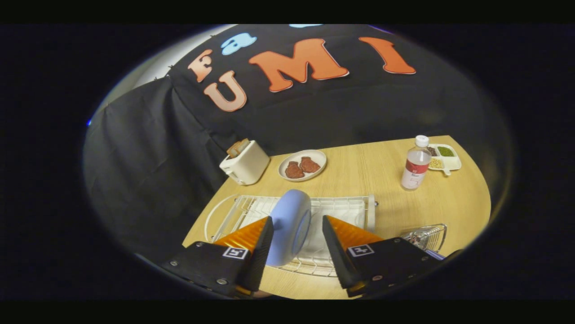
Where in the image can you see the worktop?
<359, 180>

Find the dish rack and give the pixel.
<341, 211>

